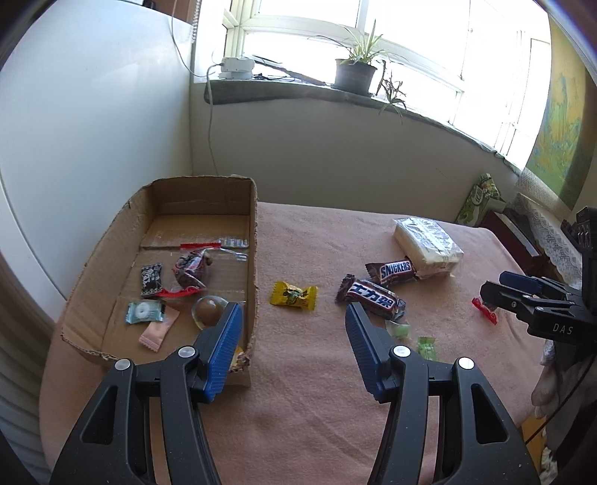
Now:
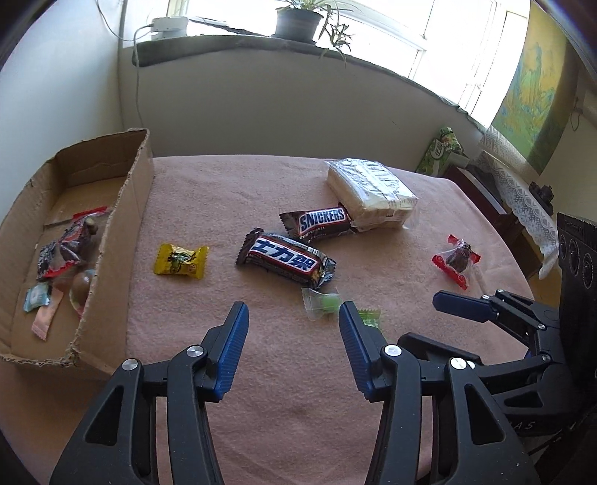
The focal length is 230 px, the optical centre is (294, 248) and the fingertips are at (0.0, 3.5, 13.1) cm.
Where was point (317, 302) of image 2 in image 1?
[394, 330]
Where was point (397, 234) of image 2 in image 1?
[446, 281]
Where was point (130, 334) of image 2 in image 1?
[255, 350]
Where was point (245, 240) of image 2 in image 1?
[341, 283]
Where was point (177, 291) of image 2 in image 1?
[292, 319]
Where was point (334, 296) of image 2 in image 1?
[406, 326]
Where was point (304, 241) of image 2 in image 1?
[384, 286]
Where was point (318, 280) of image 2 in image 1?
[394, 315]
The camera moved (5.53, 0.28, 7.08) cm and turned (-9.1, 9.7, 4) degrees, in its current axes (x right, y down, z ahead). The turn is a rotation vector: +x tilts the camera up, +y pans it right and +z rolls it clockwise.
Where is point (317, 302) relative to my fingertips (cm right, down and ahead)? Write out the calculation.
Same point in image 1: (394, 330)
Lens distortion: too large to triangulate
Depth by eye: about 17.1 cm
Right of the camera = (x - centre x) * depth / focal length = (317 - 294) * 17.1 / 230 = 1.7 cm
Down from the camera = (y - centre y) * depth / focal length = (302 - 248) * 17.1 / 230 = 4.0 cm
From the fingertips = (right, down, depth) - fingertips = (1.7, 4.0, 17.1) - (0.0, 3.5, 13.1) = (1.7, 0.5, 4.0) cm
If I closed now, would that point be between the fingertips? no
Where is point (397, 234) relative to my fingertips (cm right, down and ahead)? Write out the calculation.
Same point in image 1: (446, 281)
Lens distortion: too large to triangulate
Depth by eye: about 26.0 cm
Right of the camera: about 12.5 cm
Down from the camera: about -1.6 cm
From the fingertips = (right, down, depth) - fingertips = (12.5, -1.6, 26.0) - (0.0, 3.5, 13.1) = (12.5, -5.1, 12.9) cm
If I closed now, would that point be between the fingertips? no
